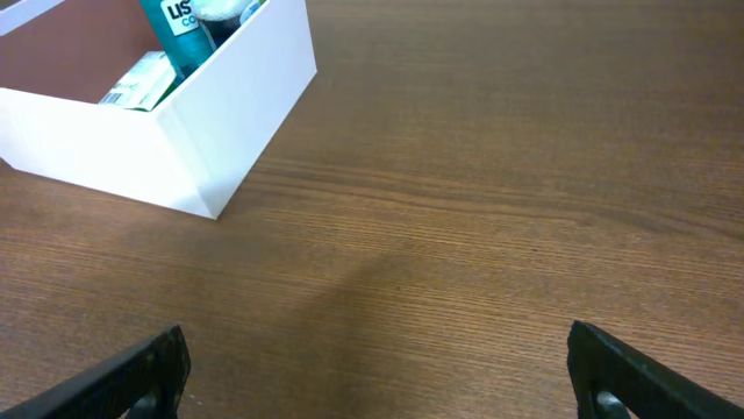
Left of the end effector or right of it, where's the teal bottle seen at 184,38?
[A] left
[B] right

[A]

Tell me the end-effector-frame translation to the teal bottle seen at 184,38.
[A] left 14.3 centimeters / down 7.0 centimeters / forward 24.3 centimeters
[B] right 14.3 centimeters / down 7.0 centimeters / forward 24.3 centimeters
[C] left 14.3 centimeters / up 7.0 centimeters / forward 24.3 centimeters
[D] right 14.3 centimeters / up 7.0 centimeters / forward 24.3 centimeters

[C]

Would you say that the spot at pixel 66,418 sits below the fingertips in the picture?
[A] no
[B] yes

[B]

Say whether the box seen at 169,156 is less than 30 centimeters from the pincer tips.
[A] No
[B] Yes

[B]

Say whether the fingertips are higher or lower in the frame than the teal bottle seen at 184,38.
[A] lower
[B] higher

[A]

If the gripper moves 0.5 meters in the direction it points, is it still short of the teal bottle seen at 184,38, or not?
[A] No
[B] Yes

[A]

